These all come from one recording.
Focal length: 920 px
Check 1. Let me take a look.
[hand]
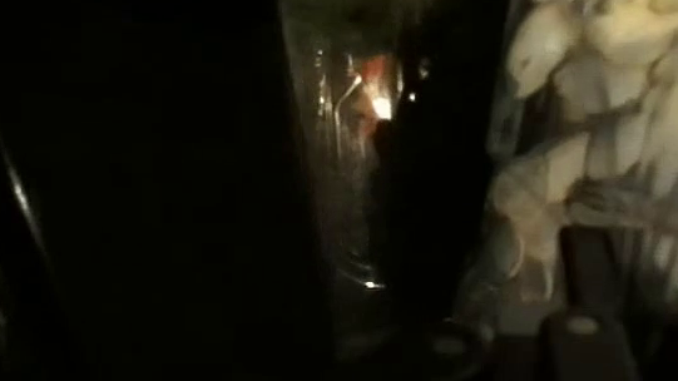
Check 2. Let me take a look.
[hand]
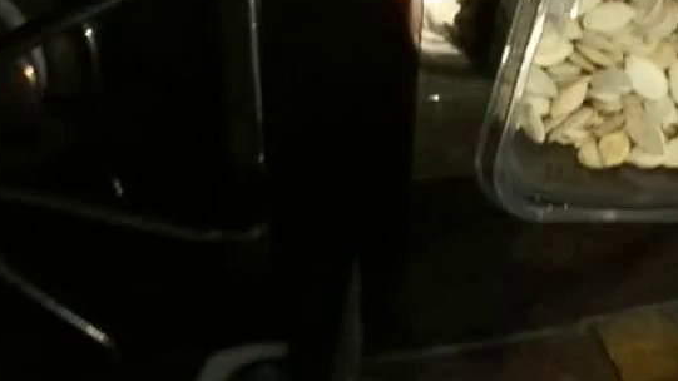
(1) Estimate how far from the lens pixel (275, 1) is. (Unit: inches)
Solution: 13.3 in
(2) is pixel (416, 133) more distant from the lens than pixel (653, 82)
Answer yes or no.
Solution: yes
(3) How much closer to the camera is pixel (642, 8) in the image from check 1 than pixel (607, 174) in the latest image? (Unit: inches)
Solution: 8.3 in
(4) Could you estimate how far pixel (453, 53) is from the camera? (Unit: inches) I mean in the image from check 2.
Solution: 14.9 in
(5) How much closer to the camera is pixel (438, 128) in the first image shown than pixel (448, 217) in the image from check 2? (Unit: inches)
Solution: 8.2 in
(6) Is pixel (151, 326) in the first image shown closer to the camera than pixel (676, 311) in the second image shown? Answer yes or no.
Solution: yes
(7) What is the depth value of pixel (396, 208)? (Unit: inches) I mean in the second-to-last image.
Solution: 9.3 in
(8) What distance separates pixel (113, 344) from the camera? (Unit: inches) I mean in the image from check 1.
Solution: 8.8 in
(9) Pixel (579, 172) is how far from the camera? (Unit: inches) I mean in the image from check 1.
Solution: 6.4 in
